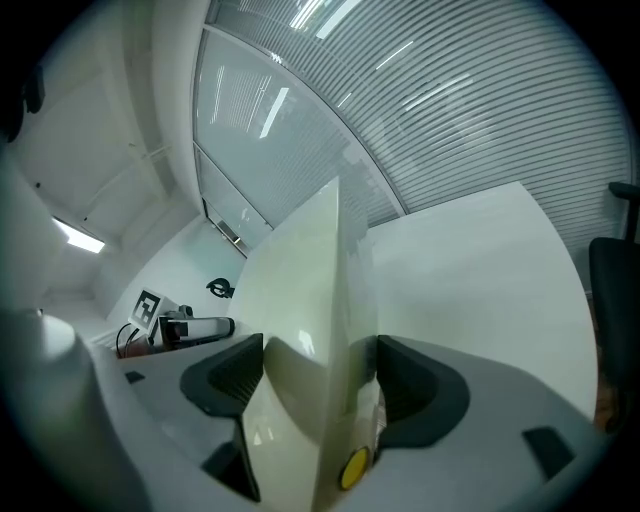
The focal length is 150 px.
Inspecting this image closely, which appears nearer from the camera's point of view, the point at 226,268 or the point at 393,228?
the point at 393,228

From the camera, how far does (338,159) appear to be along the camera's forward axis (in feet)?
2.011

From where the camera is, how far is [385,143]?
46.2cm

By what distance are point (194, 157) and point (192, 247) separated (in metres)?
1.920

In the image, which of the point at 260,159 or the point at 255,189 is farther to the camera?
the point at 255,189

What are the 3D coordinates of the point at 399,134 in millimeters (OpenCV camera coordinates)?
(279, -437, 412)

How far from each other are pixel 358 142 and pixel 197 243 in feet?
10.935

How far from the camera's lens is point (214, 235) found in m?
2.762

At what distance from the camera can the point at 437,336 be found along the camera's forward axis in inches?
8.14

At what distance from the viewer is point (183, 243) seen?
2397 millimetres

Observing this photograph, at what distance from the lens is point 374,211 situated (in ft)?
2.331

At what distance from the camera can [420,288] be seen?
1.008 ft

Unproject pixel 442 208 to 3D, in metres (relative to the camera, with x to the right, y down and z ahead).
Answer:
(0.431, -0.175, 0.437)

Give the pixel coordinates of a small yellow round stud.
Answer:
[353,468]

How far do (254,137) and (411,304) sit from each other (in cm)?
111.2

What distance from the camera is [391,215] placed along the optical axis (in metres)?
0.668

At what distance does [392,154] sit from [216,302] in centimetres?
332.9

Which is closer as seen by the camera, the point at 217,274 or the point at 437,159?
the point at 437,159
